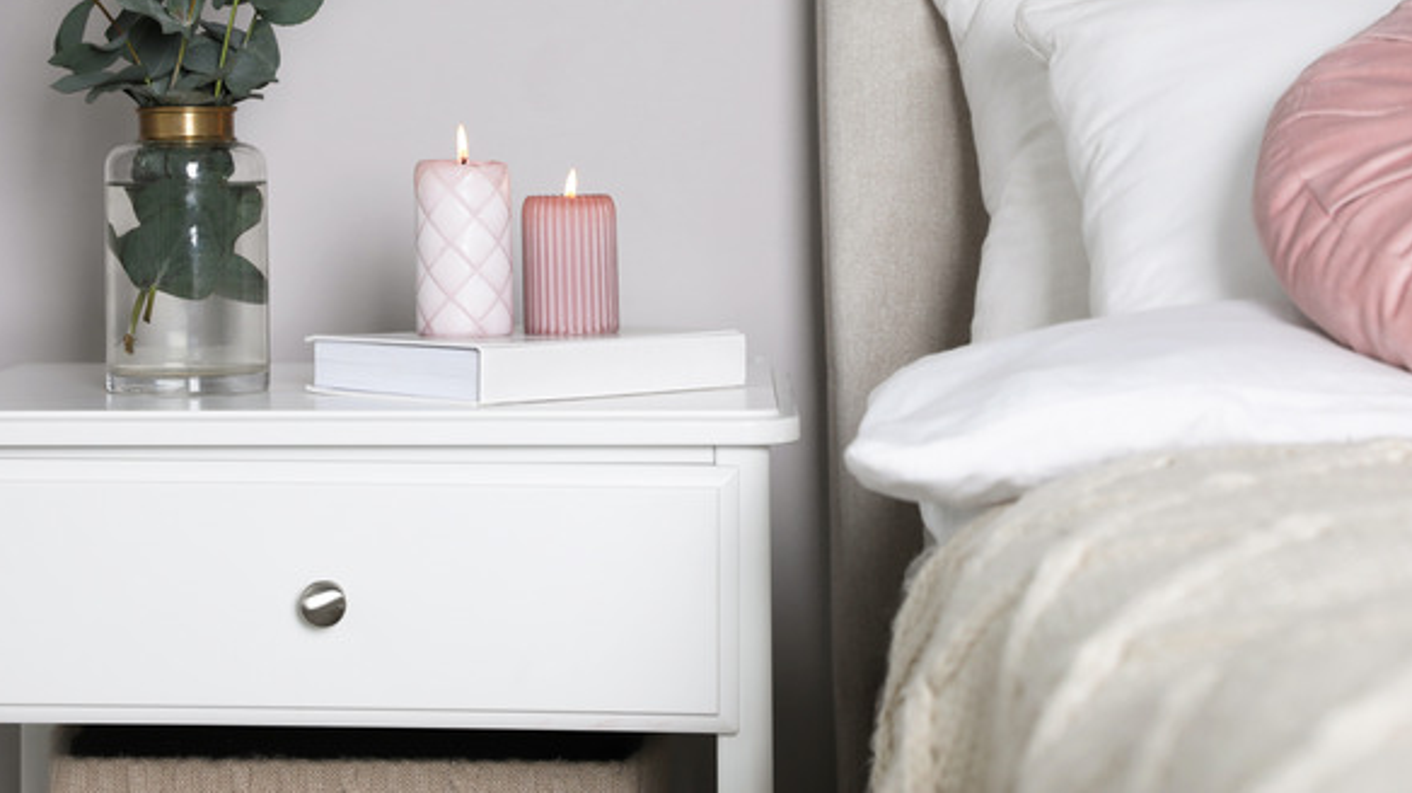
Give me the depth of the book @ <528, 363>. (in metres) Round it.
1.3
How far is the nightstand drawer @ <363, 530> from me, looking through this camera? (in metres) Round it.
1.3
In the actual world, the book @ <528, 363> is how far from the candle @ <463, 245>? (in metres) Round it.
0.1
